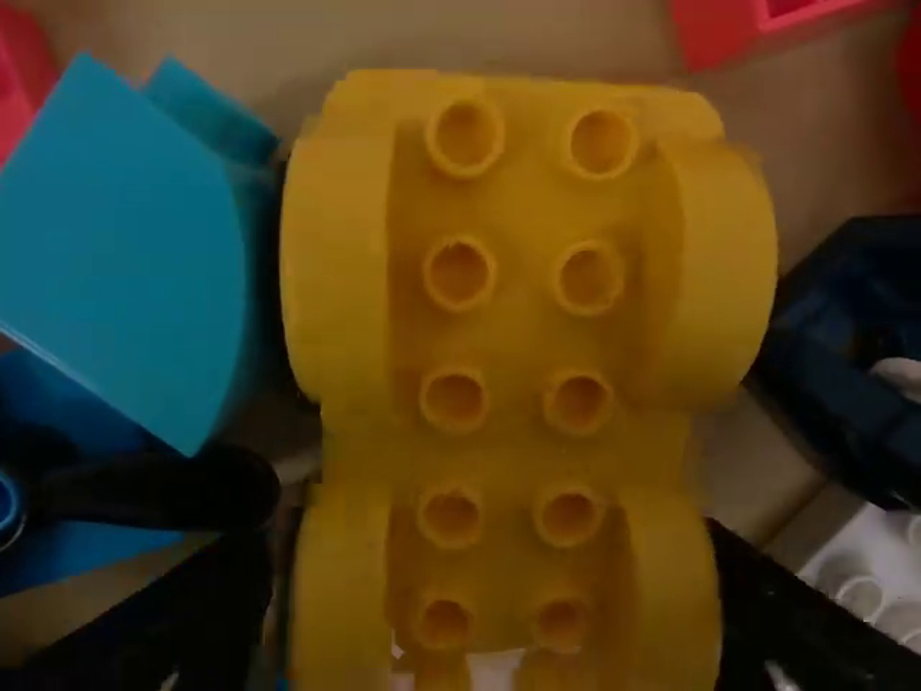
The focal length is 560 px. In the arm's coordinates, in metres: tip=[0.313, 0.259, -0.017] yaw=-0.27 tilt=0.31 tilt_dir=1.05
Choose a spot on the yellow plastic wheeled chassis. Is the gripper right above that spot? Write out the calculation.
Yellow plastic wheeled chassis: at (517, 337)
Spot straight below the gripper: (475, 554)
Error right in the image ~ 0.004 m
Error up in the image ~ 0.039 m
Image right, in the arm's axes = (cos(yaw), sin(yaw)) = (cos(-0.27), sin(-0.27)) = (0.964, -0.267)
Image up, in the arm's axes = (-sin(yaw), cos(yaw)) = (0.267, 0.964)
Move = error right * image right + error up * image up = 0.004 * (0.964, -0.267) + 0.039 * (0.267, 0.964) = (0.014, 0.037) m
Target = tip + move = (0.313, 0.259) + (0.014, 0.037) = (0.327, 0.296) m
Distance to move = sqrt(0.014**2 + 0.037**2) = 0.040 m
Lined up (within 0.02 m)? 0.040 >= 0.02, so no
